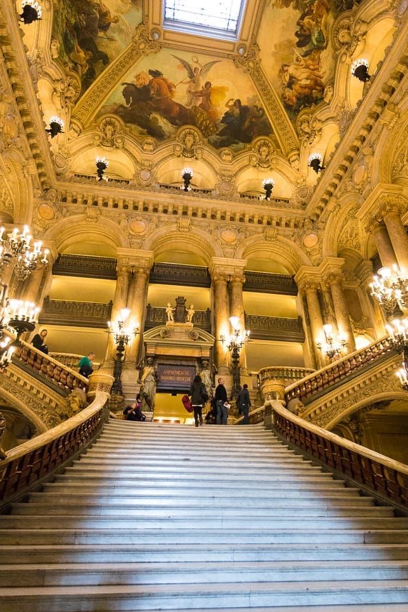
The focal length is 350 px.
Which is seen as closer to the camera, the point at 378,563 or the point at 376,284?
the point at 378,563

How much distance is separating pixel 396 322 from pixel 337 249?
35.0ft

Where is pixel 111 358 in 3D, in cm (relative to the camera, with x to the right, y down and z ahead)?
(-330, 183, 1237)

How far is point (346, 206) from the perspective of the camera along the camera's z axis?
46.0ft

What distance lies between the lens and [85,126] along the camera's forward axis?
15.9 meters

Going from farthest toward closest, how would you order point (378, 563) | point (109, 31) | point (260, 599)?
point (109, 31) → point (378, 563) → point (260, 599)

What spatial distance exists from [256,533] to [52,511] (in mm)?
2138

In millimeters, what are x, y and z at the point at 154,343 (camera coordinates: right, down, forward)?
(-1791, 1349, 12661)

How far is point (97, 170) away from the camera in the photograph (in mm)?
15171

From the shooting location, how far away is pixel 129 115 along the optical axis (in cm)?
1652

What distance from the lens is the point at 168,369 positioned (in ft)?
41.0

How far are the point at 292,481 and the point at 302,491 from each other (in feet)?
1.00

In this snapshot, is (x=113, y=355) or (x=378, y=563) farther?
(x=113, y=355)

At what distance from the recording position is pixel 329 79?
47.2ft

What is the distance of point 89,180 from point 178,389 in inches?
392

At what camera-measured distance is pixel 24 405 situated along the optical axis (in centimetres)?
804

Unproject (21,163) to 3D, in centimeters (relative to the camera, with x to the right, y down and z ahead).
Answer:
(-657, -518, 1233)

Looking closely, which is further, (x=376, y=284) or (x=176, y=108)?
(x=176, y=108)

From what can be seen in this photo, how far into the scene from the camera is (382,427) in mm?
11763

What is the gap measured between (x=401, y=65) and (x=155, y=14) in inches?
438

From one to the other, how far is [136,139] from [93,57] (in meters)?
3.69

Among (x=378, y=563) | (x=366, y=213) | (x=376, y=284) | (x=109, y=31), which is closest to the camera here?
(x=378, y=563)

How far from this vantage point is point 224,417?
9062 millimetres
